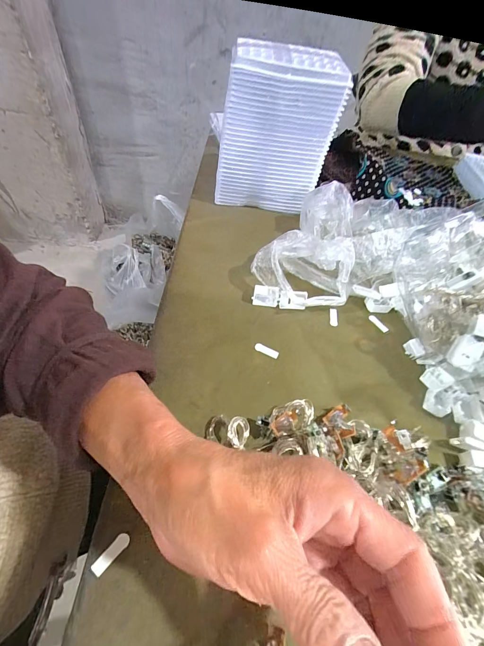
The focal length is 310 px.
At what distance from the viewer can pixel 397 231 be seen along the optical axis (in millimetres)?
353

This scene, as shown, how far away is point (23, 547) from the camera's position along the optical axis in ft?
0.949

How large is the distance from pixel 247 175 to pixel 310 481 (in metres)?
0.373

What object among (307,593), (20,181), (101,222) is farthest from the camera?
(101,222)

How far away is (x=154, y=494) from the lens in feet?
0.463

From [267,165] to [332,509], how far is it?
0.380 metres

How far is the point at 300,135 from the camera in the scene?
0.364 meters

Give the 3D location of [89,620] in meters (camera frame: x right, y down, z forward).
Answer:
(-0.083, 0.162, 0.171)

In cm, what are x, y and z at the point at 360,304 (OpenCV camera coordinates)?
(12.9, -2.0, 34.3)

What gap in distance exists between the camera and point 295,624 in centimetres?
11.1

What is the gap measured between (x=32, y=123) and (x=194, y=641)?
132.1 centimetres

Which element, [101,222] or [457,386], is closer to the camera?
[457,386]

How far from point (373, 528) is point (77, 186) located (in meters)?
1.362

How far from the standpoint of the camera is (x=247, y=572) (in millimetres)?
114

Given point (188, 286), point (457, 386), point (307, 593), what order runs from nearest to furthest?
point (307, 593) < point (457, 386) < point (188, 286)

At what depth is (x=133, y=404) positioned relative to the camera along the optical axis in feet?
0.594

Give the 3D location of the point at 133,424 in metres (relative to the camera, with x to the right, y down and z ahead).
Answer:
(-0.059, 0.055, 0.171)

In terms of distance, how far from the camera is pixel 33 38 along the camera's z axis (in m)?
0.916

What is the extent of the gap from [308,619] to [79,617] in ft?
0.457

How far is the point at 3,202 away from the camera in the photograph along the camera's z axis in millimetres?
1202

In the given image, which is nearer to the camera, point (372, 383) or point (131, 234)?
point (372, 383)

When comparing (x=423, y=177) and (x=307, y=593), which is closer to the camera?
(x=307, y=593)

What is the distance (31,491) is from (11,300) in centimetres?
20.7
